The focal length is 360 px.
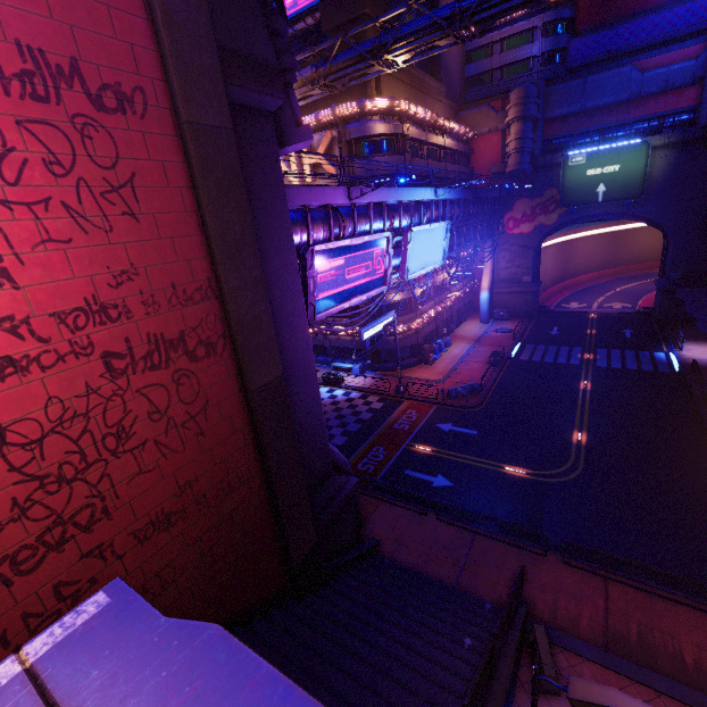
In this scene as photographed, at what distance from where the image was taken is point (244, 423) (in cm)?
993

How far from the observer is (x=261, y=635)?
10.1m

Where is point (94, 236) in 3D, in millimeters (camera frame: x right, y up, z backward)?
(-4710, 2129, -6639)

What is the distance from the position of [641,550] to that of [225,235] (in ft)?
65.3

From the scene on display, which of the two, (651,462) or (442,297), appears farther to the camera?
(442,297)

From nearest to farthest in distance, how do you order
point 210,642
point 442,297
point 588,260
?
point 210,642 < point 442,297 < point 588,260

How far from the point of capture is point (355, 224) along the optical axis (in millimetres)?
17297

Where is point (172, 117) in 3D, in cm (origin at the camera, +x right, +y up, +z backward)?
(-380, 495, -760)

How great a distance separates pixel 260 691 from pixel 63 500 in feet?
19.5

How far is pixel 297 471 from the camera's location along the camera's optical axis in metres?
11.4

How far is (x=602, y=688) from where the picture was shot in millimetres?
6339

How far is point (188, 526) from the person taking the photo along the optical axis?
28.7ft

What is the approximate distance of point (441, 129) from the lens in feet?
123

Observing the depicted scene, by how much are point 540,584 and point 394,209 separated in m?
19.3

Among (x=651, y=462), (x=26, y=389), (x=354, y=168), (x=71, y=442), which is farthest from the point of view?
(x=354, y=168)

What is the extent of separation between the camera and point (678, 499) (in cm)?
1748

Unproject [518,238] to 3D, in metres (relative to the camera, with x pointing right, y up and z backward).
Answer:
(20.52, 14.34, -44.81)

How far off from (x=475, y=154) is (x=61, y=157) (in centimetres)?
4994

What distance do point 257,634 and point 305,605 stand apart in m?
2.12

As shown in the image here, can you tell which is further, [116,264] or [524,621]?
[524,621]

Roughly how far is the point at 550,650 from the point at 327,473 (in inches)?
374

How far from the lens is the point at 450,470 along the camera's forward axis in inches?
850

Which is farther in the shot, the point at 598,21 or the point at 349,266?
the point at 598,21
